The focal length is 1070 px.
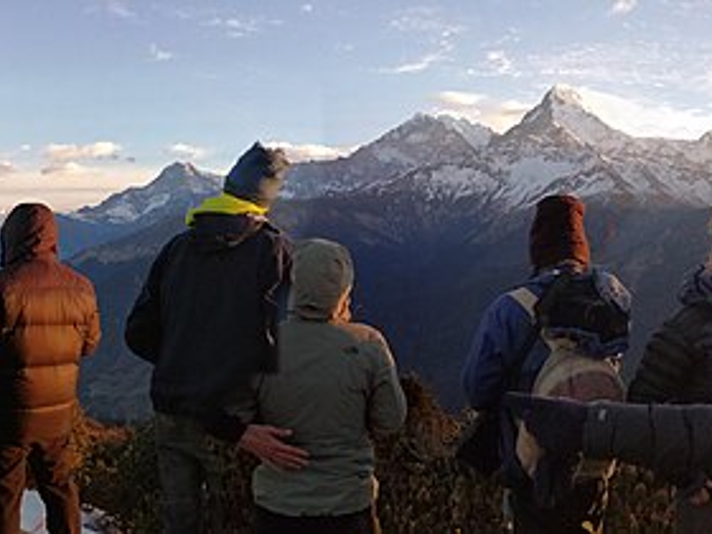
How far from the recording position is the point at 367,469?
3.71 m

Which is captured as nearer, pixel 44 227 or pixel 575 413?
pixel 575 413

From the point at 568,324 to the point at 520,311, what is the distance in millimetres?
233

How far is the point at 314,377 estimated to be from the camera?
3.54m

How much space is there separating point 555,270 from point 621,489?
229cm

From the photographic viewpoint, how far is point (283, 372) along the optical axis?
3560mm

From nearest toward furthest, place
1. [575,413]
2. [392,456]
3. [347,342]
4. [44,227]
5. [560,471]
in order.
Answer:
[575,413]
[560,471]
[347,342]
[44,227]
[392,456]

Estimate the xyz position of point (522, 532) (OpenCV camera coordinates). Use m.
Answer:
(0.63, 0.99, 3.94)

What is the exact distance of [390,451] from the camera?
243 inches

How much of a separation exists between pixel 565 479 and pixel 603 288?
0.85 metres

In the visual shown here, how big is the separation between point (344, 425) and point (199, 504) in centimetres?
75

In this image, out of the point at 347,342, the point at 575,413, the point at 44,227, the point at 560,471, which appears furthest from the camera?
the point at 44,227

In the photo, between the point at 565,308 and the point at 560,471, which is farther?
the point at 565,308

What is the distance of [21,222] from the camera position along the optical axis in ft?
16.4

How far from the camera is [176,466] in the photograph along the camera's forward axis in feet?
12.9

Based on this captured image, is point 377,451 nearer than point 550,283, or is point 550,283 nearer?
point 550,283

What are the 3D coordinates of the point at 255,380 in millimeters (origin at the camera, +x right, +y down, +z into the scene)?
(-331, 381, 3607)

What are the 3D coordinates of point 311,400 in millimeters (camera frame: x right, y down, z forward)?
(-142, 444, 3555)

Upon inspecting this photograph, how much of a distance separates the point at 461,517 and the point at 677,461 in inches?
149

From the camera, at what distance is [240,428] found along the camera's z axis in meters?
3.63

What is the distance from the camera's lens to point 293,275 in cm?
356

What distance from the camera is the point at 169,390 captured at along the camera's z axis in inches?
148

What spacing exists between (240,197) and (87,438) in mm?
8059
